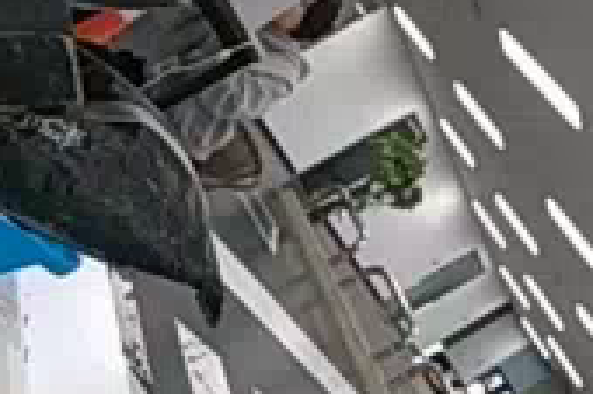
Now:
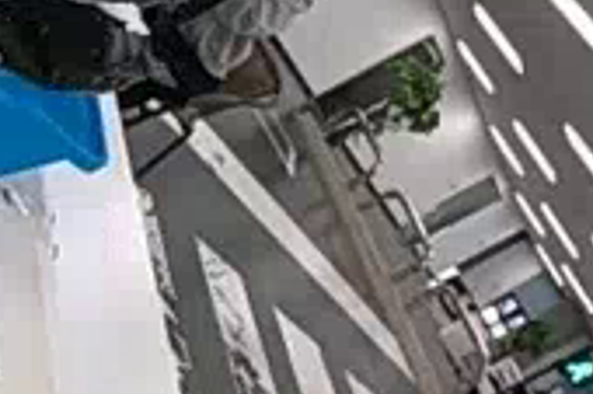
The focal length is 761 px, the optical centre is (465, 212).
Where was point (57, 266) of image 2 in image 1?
[28, 369]
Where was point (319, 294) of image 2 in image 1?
[299, 372]
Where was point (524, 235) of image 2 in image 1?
[509, 308]
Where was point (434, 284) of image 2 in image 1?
[418, 360]
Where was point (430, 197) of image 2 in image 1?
[413, 273]
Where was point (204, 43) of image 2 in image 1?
[186, 127]
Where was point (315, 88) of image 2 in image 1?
[298, 165]
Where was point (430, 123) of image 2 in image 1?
[412, 199]
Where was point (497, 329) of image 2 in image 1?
out of view
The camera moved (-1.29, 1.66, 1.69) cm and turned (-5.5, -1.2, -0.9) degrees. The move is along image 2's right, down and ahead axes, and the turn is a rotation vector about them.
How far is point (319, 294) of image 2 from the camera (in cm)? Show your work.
Same point in image 1: (299, 372)
Lens distortion: small
Without the rotation = (299, 372) rotated by (5.5, 1.2, 0.9) degrees = (316, 294)
Shift in x = 316 − 319 = -3 px, too small to triangulate
Depth ≈ 517.3 cm
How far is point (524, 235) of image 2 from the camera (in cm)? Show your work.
Same point in image 1: (509, 308)
Lens distortion: small
Without the rotation = (509, 308) rotated by (5.5, 1.2, 0.9) degrees = (524, 235)
Shift in x = 524 − 524 = 0 px, too small to triangulate
Depth ≈ 913.0 cm
